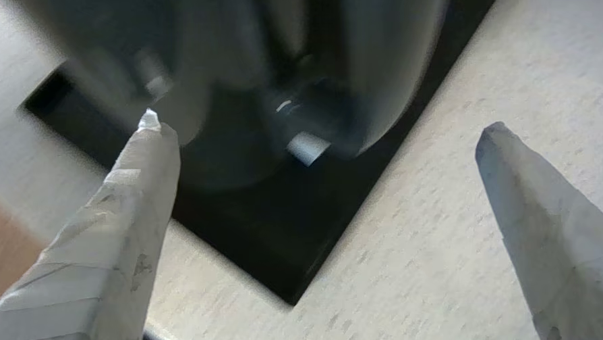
How far back from the lens is the tray at <278, 229> in cm? Return JSON. Answer: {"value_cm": 27.6}
Camera distance of the surface at <231, 186> in cm? Return JSON. Answer: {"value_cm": 27.9}
Find the depth of the surface at <436, 278>. (Unit: cm) Return JSON. Answer: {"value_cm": 26.5}
how far apart the tray at <278, 229> and the surface at <231, 186>
(Unit: cm) Return JSON. Answer: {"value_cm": 4.1}
